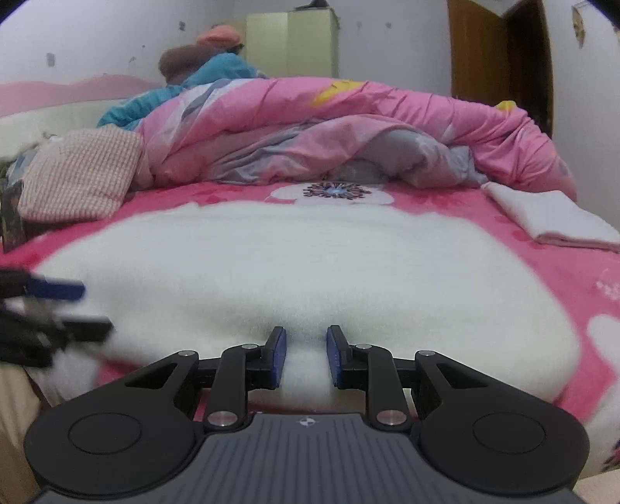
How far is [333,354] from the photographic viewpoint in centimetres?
11.2

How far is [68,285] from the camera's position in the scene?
7.58 inches

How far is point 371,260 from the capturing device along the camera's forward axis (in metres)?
0.210

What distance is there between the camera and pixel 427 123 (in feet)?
2.025

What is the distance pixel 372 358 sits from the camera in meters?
0.090

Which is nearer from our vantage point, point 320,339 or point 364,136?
point 320,339

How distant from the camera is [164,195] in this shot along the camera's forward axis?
0.604m

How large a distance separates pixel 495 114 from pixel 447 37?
7.096 ft

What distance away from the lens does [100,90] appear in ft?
3.420

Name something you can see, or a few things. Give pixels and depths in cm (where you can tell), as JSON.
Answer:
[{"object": "pink bed", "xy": [597, 271]}, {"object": "white fleece garment", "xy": [310, 264], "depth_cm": 20.6}]

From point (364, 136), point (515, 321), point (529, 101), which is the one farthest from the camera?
point (529, 101)

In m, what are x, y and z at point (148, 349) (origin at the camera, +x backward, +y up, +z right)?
(-0.154, -0.051, -0.097)

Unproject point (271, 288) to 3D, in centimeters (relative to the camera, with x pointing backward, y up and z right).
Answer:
(-17.9, -1.3, -2.2)

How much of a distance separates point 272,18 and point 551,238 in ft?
8.374

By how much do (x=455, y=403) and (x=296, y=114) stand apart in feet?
2.272

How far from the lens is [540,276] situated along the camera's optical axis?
0.243 metres

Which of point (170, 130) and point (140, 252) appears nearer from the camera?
point (140, 252)

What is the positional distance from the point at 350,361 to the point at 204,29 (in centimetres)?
281.4
